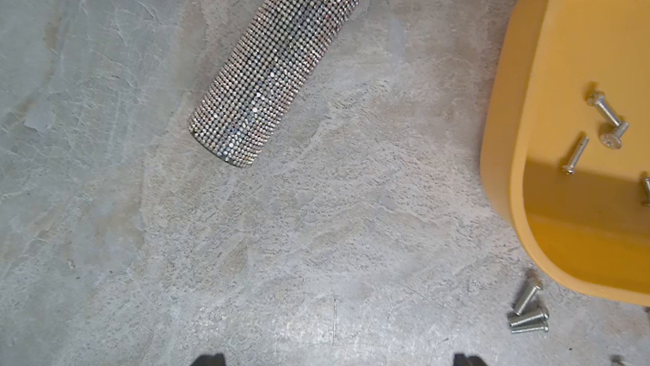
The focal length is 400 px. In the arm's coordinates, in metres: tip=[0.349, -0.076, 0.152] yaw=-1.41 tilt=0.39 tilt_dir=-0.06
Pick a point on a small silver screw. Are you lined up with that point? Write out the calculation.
Small silver screw: pixel (616, 365)
Where the gripper would land: (324, 206)
Gap right in the image ~ 0.184 m
Gap up in the image ~ -0.100 m
Image right, in the arm's axes = (cos(yaw), sin(yaw)) = (cos(-1.41), sin(-1.41)) = (0.160, -0.987)
Image up, in the arm's axes = (-sin(yaw), cos(yaw)) = (0.987, 0.160)
Move = gap right * image right + gap up * image up = 0.184 * (0.160, -0.987) + (-0.100) * (0.987, 0.160) = (-0.069, -0.198) m
New position = tip + move = (0.349, -0.076) + (-0.069, -0.198) = (0.280, -0.274) m
Distance to move = sqrt((-0.069)**2 + (-0.198)**2) = 0.210 m
Lined up (within 0.02 m)? 0.210 >= 0.02, so no
